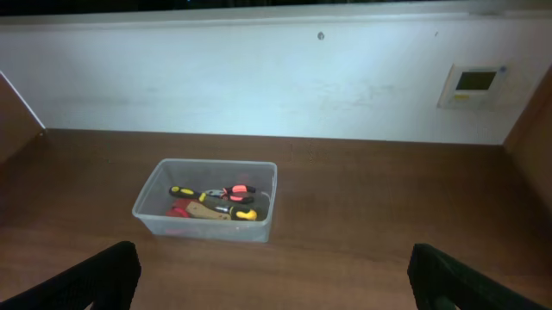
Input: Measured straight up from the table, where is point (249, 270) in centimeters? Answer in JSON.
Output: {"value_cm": 0.0}
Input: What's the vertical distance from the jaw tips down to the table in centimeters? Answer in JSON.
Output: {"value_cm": 50.3}
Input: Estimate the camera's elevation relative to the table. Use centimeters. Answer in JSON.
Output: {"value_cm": 59.2}
